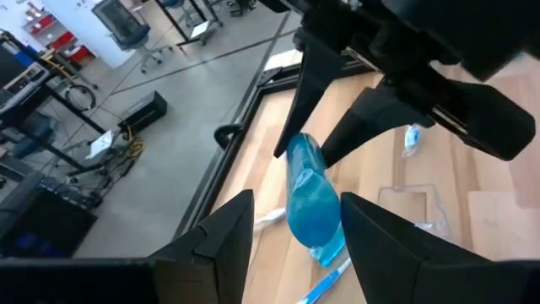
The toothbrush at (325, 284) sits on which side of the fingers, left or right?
right
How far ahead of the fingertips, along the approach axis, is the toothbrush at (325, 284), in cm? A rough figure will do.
16 cm
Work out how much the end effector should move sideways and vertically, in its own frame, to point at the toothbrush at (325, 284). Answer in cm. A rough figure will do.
right by 5 cm, then down by 21 cm
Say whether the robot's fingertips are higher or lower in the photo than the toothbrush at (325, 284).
higher
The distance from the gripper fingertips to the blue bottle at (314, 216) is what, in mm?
9 mm
